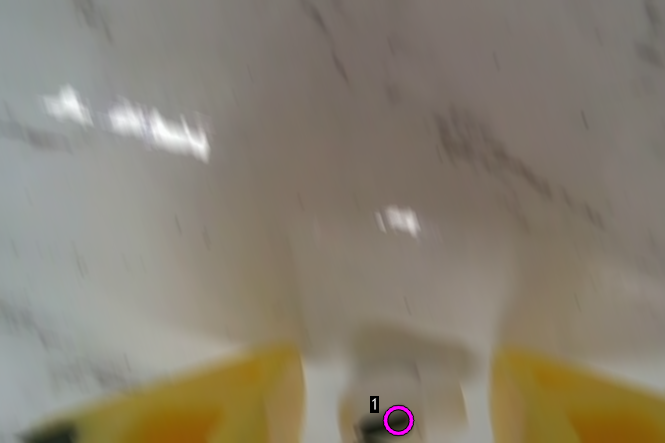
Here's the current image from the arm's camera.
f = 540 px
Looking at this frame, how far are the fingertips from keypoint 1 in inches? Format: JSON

{"estimate_in": 0.4}

